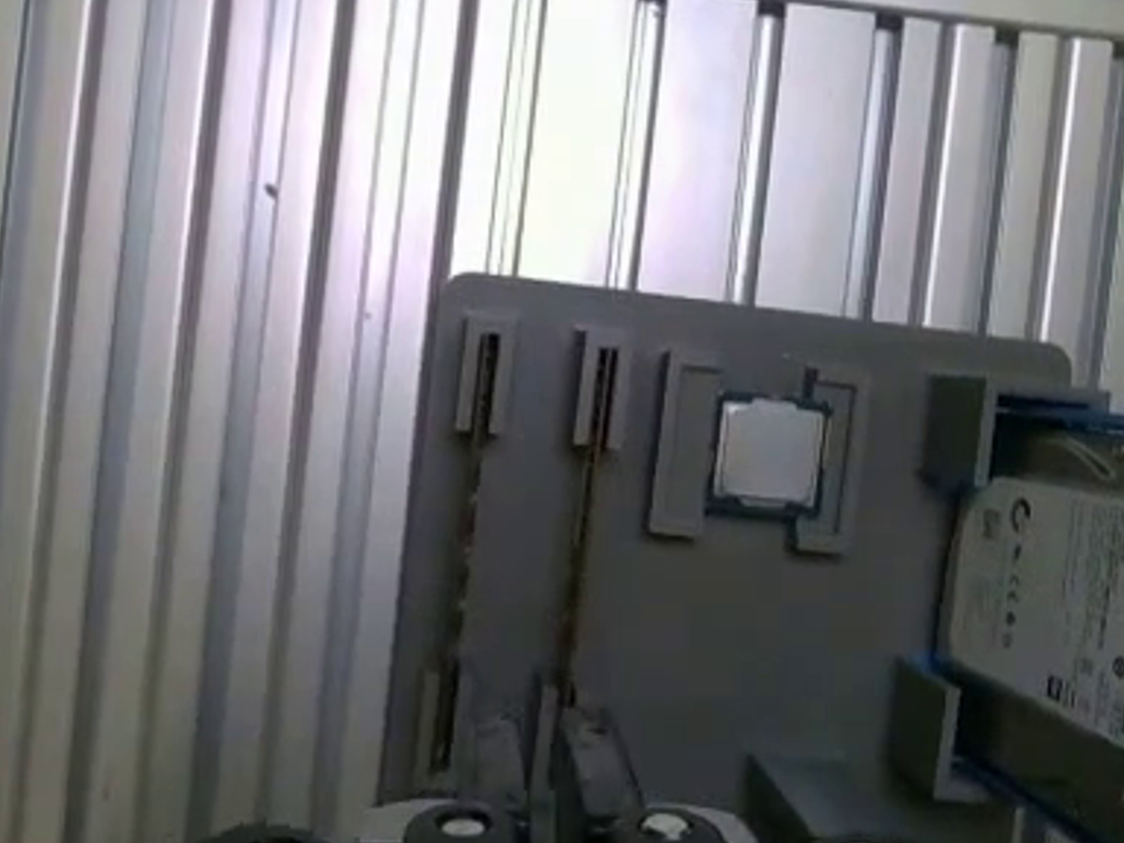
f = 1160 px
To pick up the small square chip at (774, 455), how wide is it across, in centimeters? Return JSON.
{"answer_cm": 3.3}

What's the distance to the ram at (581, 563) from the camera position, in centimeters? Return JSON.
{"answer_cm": 36.2}

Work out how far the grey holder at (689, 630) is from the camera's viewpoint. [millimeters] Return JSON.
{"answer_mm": 370}

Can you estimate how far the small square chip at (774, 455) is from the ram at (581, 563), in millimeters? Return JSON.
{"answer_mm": 69}

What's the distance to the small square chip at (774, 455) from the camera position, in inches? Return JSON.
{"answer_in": 14.1}

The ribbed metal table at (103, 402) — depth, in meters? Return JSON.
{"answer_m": 0.373}

